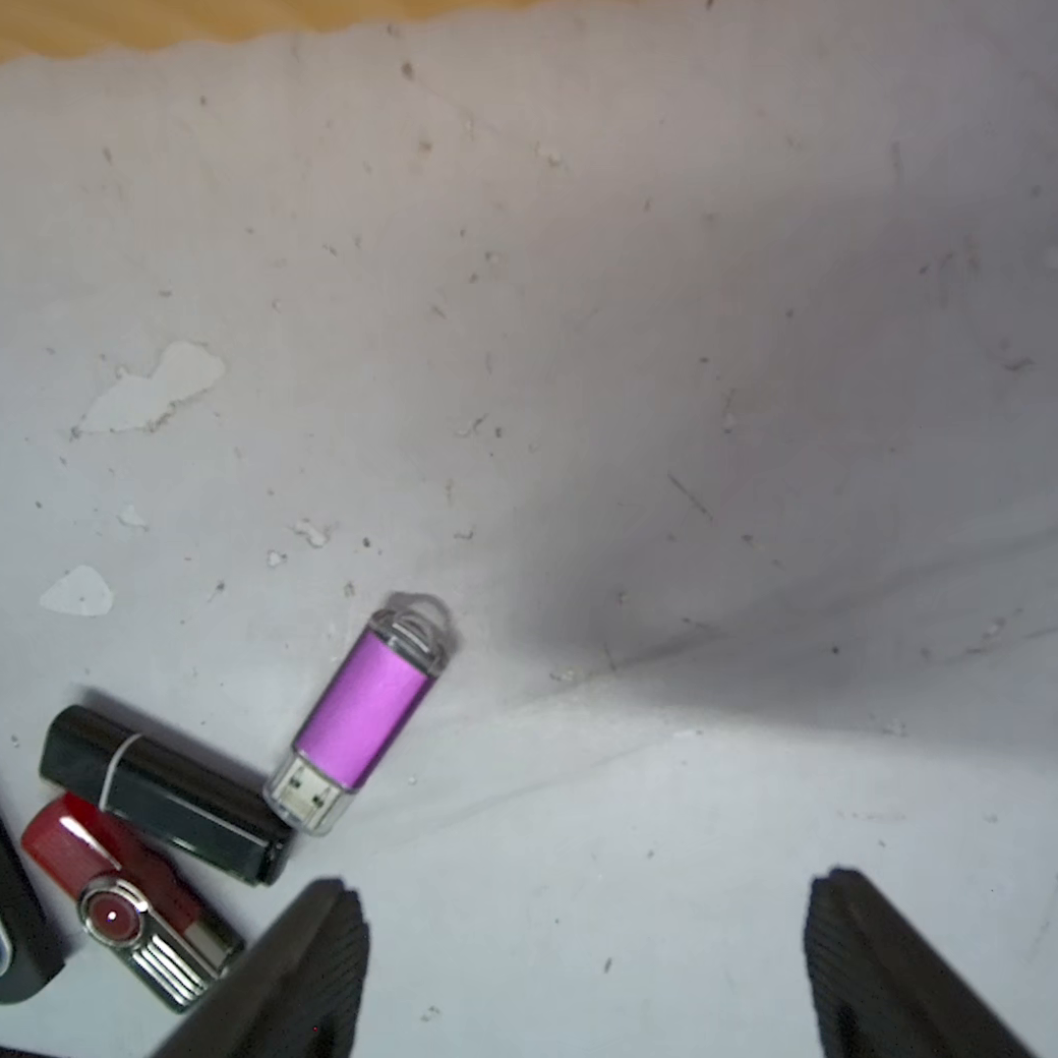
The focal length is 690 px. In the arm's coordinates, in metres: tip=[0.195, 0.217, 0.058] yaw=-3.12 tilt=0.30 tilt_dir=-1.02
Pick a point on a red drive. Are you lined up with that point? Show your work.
Red drive: at (138, 909)
Where the gripper would land: (619, 736)
Offset right in the image ~ -0.109 m
Offset up in the image ~ -0.046 m
Image right, in the arm's axes = (cos(yaw), sin(yaw)) = (cos(-3.12), sin(-3.12)) = (-1.000, -0.022)
Image up, in the arm's axes = (-sin(yaw), cos(yaw)) = (0.022, -1.000)
Move = offset right * image right + offset up * image up = -0.109 * (-1.000, -0.022) + (-0.046) * (0.022, -1.000) = (0.108, 0.048) m
Target = tip + move = (0.195, 0.217) + (0.108, 0.048) = (0.303, 0.265) m
Distance to move = sqrt(0.108**2 + 0.048**2) = 0.118 m
Lined up (within 0.02 m)? 0.118 >= 0.02, so no
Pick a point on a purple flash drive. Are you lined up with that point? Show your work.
Purple flash drive: at (397, 659)
Where the gripper would land: (619, 736)
Offset right in the image ~ -0.045 m
Offset up in the image ~ 0.015 m
Image right, in the arm's axes = (cos(yaw), sin(yaw)) = (cos(-3.12), sin(-3.12)) = (-1.000, -0.022)
Image up, in the arm's axes = (-sin(yaw), cos(yaw)) = (0.022, -1.000)
Move = offset right * image right + offset up * image up = -0.045 * (-1.000, -0.022) + 0.015 * (0.022, -1.000) = (0.045, -0.014) m
Target = tip + move = (0.195, 0.217) + (0.045, -0.014) = (0.240, 0.203) m
Distance to move = sqrt(0.045**2 + (-0.014)**2) = 0.047 m
Lined up (within 0.02 m)? 0.047 >= 0.02, so no
